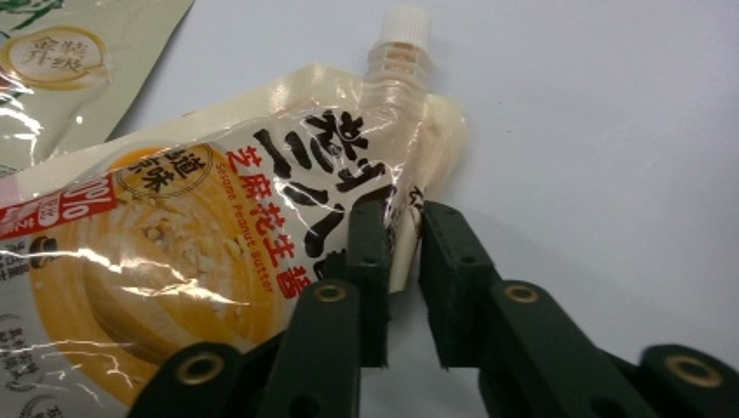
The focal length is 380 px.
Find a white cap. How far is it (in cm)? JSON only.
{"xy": [406, 25], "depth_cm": 12.3}
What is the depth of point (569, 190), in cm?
12.2
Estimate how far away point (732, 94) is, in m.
0.14
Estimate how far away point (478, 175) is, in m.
0.12
